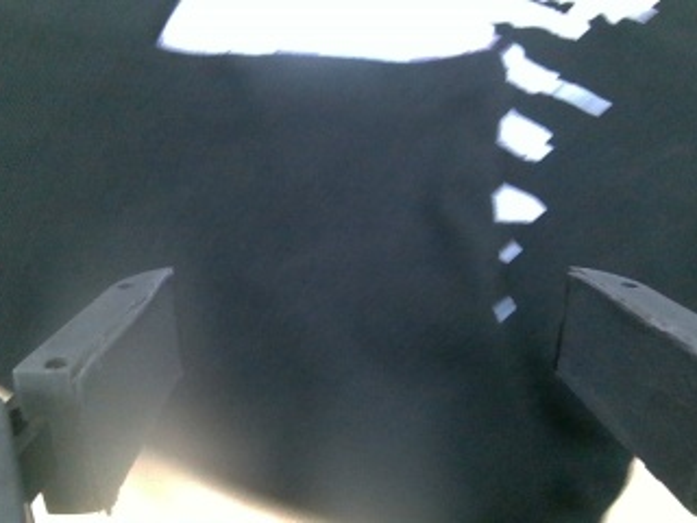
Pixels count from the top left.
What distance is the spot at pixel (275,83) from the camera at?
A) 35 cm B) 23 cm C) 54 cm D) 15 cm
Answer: D
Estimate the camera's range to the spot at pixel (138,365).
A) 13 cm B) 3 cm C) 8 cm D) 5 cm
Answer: C
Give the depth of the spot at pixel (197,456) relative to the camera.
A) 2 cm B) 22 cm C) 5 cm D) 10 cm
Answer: D
